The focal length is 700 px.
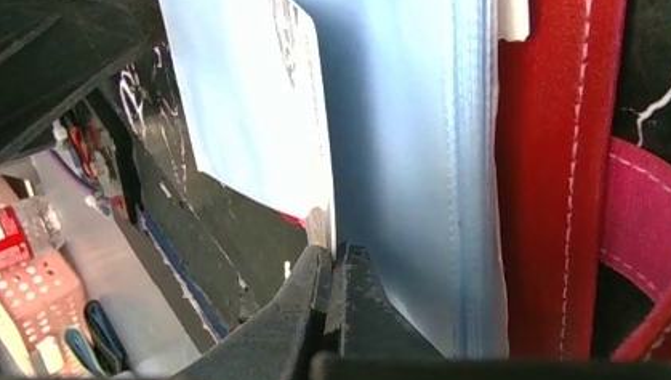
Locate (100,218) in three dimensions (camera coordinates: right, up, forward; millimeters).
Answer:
(-171, -21, 517)

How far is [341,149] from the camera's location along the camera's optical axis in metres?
0.140

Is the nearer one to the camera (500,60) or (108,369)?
(500,60)

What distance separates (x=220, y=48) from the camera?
18.5 centimetres

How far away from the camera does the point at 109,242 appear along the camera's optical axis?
51.6 cm

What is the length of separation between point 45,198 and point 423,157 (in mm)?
729

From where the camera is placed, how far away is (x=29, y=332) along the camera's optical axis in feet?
2.509

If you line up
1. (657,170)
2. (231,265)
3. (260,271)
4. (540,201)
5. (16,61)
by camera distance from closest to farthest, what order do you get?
(657,170) < (540,201) < (16,61) < (260,271) < (231,265)

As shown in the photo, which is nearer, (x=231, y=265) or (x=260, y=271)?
(x=260, y=271)

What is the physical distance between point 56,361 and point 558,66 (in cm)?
82.1

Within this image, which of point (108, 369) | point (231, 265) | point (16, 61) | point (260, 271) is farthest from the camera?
point (108, 369)

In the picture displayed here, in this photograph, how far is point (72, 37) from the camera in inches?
8.16

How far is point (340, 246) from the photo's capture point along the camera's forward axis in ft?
0.462

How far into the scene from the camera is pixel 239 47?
17.6 centimetres

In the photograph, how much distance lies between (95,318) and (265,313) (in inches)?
26.67

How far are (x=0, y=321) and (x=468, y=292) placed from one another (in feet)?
2.700

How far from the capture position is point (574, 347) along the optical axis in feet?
0.386

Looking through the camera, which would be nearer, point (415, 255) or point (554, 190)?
point (554, 190)

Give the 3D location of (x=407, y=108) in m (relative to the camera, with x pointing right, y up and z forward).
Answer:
(0.013, 0.014, 0.119)

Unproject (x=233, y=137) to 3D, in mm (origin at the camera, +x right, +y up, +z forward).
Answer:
(-29, 15, 200)

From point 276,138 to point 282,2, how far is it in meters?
0.045

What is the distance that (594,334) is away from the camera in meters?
0.120

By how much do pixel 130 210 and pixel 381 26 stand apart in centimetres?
30.4
